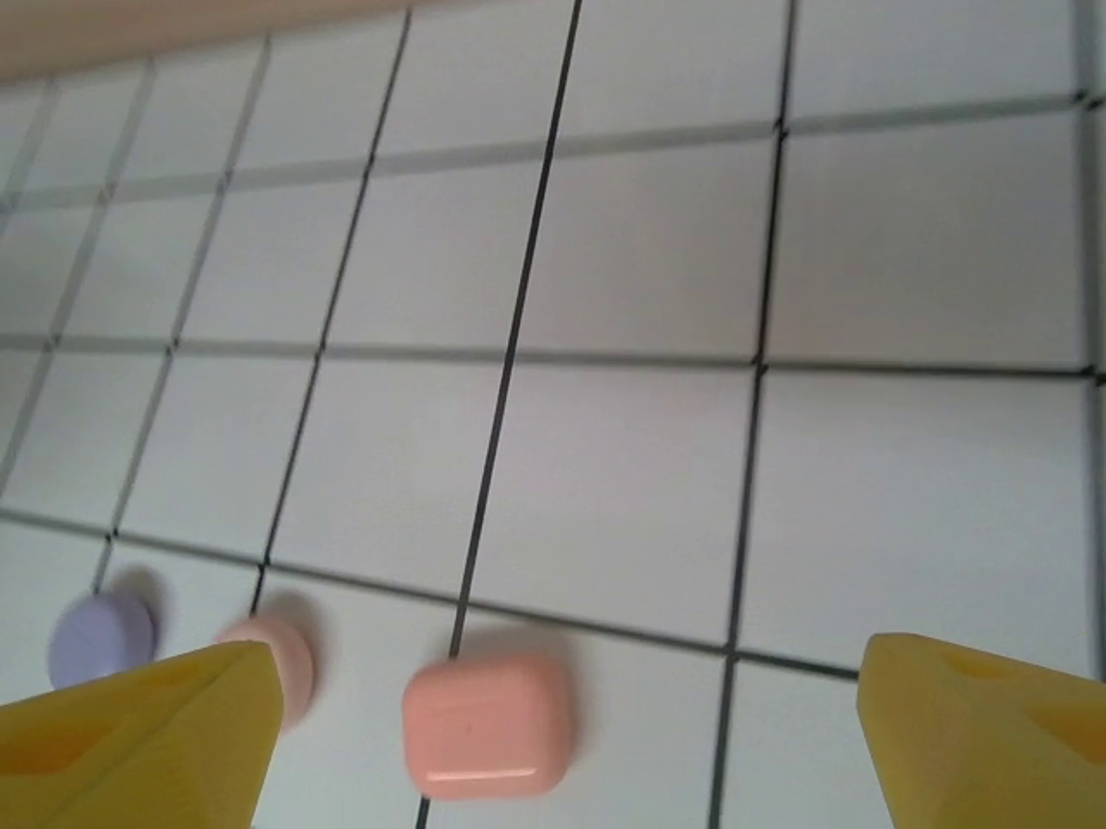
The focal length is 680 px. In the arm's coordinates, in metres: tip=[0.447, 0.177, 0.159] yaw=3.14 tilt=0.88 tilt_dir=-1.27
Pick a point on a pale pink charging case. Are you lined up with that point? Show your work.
Pale pink charging case: pixel (486, 721)
Spot straight below the gripper: (719, 676)
Gap right in the image ≈ -0.074 m
Gap up in the image ≈ -0.012 m
Image right, in the arm's axes = (cos(yaw), sin(yaw)) = (cos(3.14), sin(3.14)) = (-1.000, 0.002)
Image up, in the arm's axes = (-sin(yaw), cos(yaw)) = (-0.002, -1.000)
Move = gap right × image right + gap up × image up = -0.074 × (-1.000, 0.002) + (-0.012) × (-0.002, -1.000) = (0.074, 0.012) m
New position = tip + move = (0.447, 0.177) + (0.074, 0.012) = (0.521, 0.189) m
Distance to move = √(0.074² + 0.012²) = 0.075 m
Lined up (within 0.02 m)? 0.075 ≥ 0.02, so no
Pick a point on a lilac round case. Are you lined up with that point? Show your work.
Lilac round case: pixel (101, 639)
Spot straight below the gripper: (719, 676)
Gap right in the image ≈ -0.258 m
Gap up in the image ≈ 0.019 m
Image right, in the arm's axes = (cos(yaw), sin(yaw)) = (cos(3.14), sin(3.14)) = (-1.000, 0.002)
Image up, in the arm's axes = (-sin(yaw), cos(yaw)) = (-0.002, -1.000)
Move = gap right × image right + gap up × image up = -0.258 × (-1.000, 0.002) + 0.019 × (-0.002, -1.000) = (0.258, -0.020) m
New position = tip + move = (0.447, 0.177) + (0.258, -0.020) = (0.705, 0.157) m
Distance to move = √(0.258² + (-0.020)²) = 0.259 m
Lined up (within 0.02 m)? 0.259 ≥ 0.02, so no
